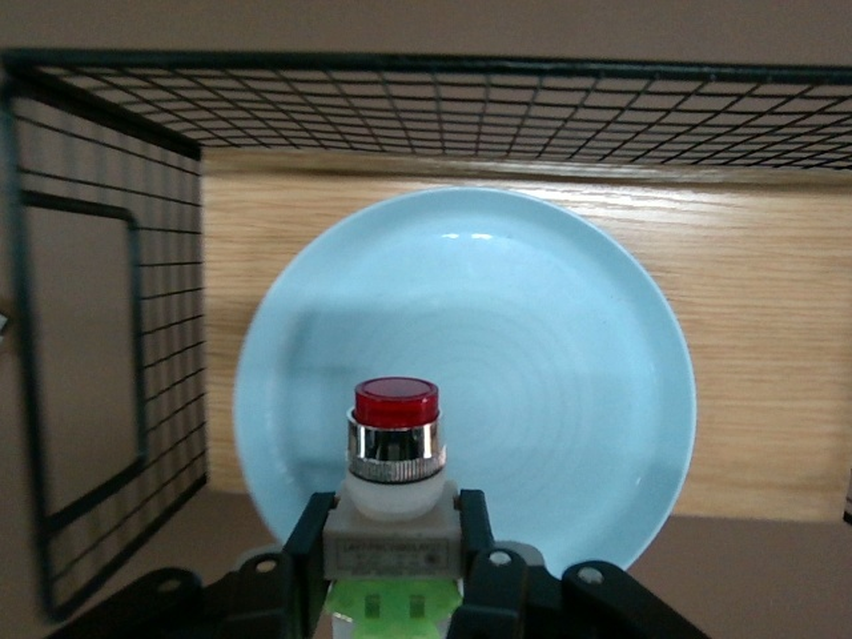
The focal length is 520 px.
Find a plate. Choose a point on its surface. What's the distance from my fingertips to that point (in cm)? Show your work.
Where the fingertips would meet: at (397, 520), depth ≈ 16.4 cm
Plate: at (486, 293), depth ≈ 21.4 cm
Ahead = object depth − fingertip depth = 21.4 − 16.4 = 5.0 cm
Right of the fingertips ≈ 3.4 cm
Down from the fingertips ≈ -7.5 cm
Total distance = √(ahead² + right² + down²) = √(5.0² + 3.4² + (-7.5)²) = 9.6 cm
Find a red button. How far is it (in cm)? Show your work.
Location: (389, 402)
Edges: (356, 402), (437, 402)
Size in the image = 437 − 356 = 81 px
True size ≈ 2.2 cm
Depth = focal length × true size ÷ size in the image = 520 × 2.2 ÷ 81 = 14.1 cm
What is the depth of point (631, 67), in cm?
11.9
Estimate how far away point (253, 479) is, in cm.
21.1
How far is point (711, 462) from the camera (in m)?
0.226
